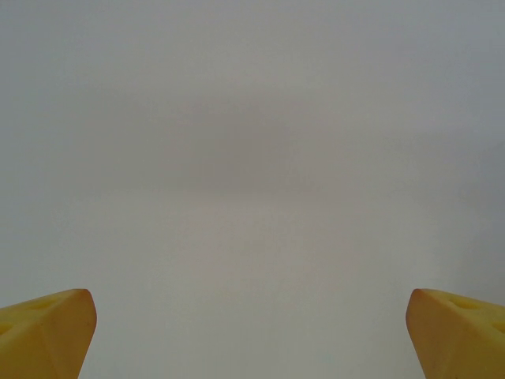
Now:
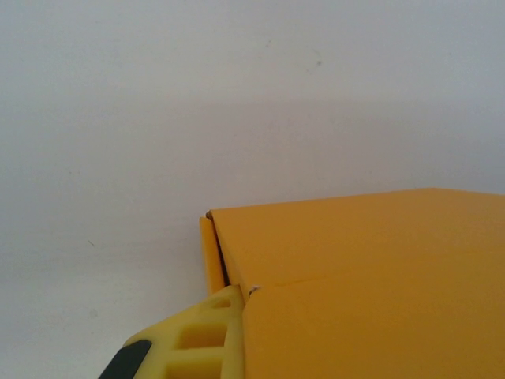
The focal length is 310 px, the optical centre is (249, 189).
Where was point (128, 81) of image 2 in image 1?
[366, 152]
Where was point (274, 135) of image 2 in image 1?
[467, 197]
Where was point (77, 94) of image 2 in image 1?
[335, 159]
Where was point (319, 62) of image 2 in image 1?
[501, 145]
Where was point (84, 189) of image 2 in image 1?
[341, 220]
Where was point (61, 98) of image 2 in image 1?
[326, 160]
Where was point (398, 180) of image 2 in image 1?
out of view
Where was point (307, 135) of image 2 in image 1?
[493, 199]
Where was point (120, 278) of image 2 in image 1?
[365, 281]
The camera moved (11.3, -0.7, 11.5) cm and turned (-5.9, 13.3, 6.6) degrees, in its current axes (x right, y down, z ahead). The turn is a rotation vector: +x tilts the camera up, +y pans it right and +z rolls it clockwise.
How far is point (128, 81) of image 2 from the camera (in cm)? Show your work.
In image 1: (366, 152)
Lens distortion: small
Without the rotation = (366, 152) rotated by (5.9, -13.3, -6.6) degrees = (284, 113)
Disparity in x = 284 - 128 = 156 px
Pixels from centre = 284 - 249 = 35 px
Depth = (focal length * move right - pixels from centre * move ahead) / disparity = (310 * 11.3 - 35 * 11.5) / 156 = (3503 - 402.5) / 156 = 3100.5 / 156 = 19.9 cm
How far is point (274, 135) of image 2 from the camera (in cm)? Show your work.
In image 1: (467, 197)
Lens distortion: small
Without the rotation = (467, 197) rotated by (5.9, -13.3, -6.6) degrees = (372, 147)
Disparity in x = 372 - 274 = 98 px
Pixels from centre = 372 - 249 = 123 px
Depth = (focal length * move right - pixels from centre * move ahead) / disparity = (310 * 11.3 - 123 * 11.5) / 98 = (3503 - 1414.5) / 98 = 2088.5 / 98 = 21.3 cm
